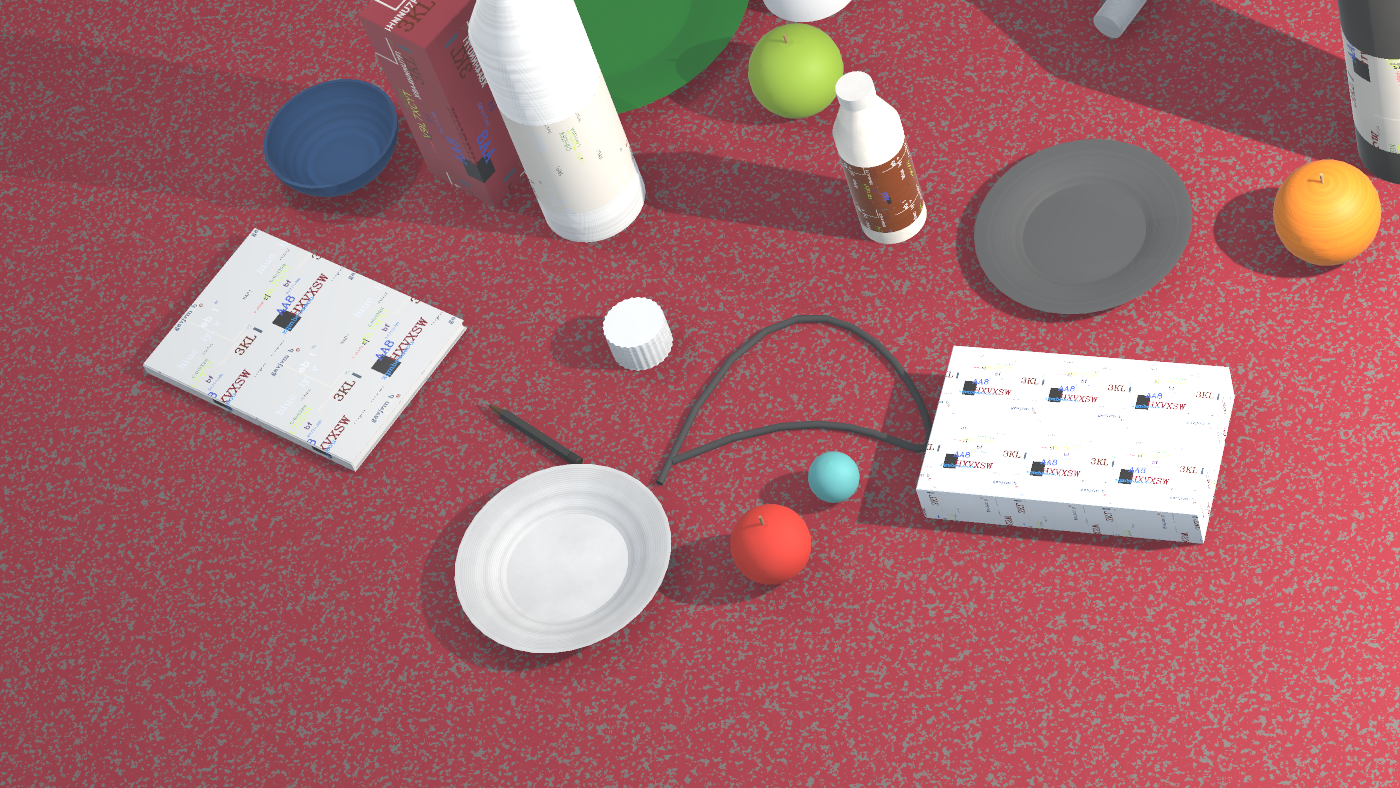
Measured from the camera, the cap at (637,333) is 2.99 m away.
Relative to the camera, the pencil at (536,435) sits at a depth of 2.99 m.
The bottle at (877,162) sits 2.94 m from the camera.
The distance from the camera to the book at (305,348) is 3.09 m.
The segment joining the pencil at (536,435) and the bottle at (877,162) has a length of 0.35 m.
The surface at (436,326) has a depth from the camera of 3.07 m.
